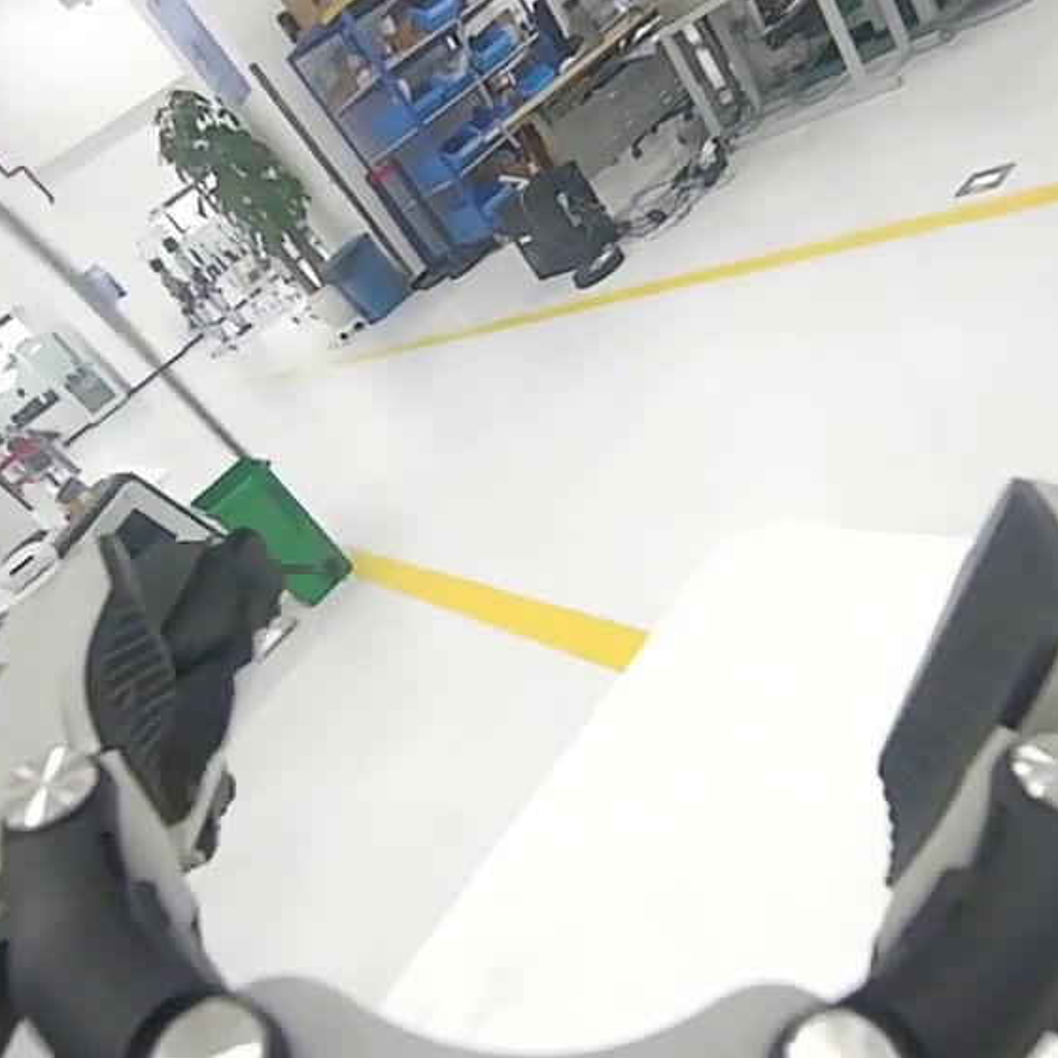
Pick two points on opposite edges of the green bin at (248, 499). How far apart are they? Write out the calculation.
Actual size ≈ 48.8 cm
Opposite edges: (221, 474), (334, 587)
Apparent size = √((334 − 221)² + (587 − 474)²) = 160 px
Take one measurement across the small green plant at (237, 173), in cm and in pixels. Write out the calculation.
Actual size ≈ 121.5 cm
Opposite edges: (160, 106), (317, 243)
Apparent size = √((317 − 160)² + (243 − 106)²) = 208 px
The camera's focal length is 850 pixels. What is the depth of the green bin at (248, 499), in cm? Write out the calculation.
Depth = focal length × actual size / apparent size = 850 × 48.8 / 160 = 259.2 cm
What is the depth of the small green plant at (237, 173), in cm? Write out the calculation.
Depth = focal length × actual size / apparent size = 850 × 121.5 / 208 = 496.5 cm
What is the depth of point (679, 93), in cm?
410.5
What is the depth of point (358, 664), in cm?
221.8
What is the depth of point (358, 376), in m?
4.653
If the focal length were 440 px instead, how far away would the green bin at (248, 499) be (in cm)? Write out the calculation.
Depth = focal length × actual size / apparent size = 440 × 48.8 / 160 = 134.2 cm
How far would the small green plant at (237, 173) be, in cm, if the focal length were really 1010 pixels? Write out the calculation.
Depth = focal length × actual size / apparent size = 1010 × 121.5 / 208 = 590.0 cm
